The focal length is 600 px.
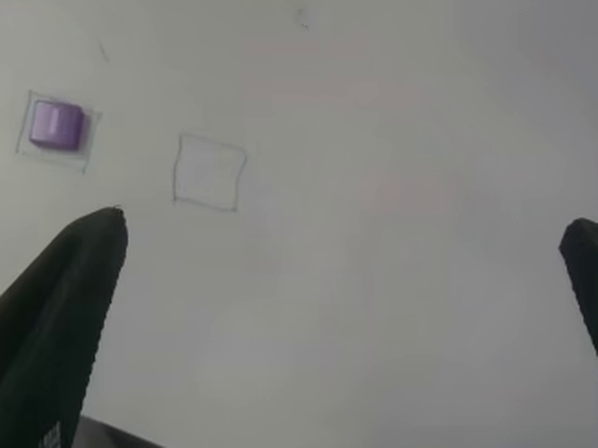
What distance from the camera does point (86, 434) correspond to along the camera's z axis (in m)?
0.847

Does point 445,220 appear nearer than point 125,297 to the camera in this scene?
No

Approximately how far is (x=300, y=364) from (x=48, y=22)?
30.8 centimetres

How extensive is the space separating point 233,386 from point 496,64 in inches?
12.75

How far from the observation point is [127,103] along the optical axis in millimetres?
437

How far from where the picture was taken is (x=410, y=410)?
438 millimetres

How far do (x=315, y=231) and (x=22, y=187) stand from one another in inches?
8.31

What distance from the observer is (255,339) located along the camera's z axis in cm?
43.0

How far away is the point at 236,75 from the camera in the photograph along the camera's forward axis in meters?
0.451

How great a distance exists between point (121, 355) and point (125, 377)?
16mm

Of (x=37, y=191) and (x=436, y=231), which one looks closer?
(x=37, y=191)

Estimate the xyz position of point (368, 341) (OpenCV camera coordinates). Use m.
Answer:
(0.052, 0.088, 0.441)

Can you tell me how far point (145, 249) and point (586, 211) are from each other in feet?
1.133

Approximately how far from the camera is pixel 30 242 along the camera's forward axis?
0.416 metres

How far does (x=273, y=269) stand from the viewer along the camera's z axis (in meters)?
0.438

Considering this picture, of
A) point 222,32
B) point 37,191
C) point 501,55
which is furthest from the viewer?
point 501,55

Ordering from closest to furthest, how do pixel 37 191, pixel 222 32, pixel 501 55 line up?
pixel 37 191
pixel 222 32
pixel 501 55

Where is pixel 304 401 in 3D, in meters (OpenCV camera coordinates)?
(0.004, 0.130, 0.429)

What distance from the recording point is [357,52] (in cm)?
46.6

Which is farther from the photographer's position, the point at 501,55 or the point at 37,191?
the point at 501,55

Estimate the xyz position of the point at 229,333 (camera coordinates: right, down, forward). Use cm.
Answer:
(-5.0, 8.0, 42.8)

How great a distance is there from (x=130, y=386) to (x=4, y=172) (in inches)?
6.89

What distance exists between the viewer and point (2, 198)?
417 mm
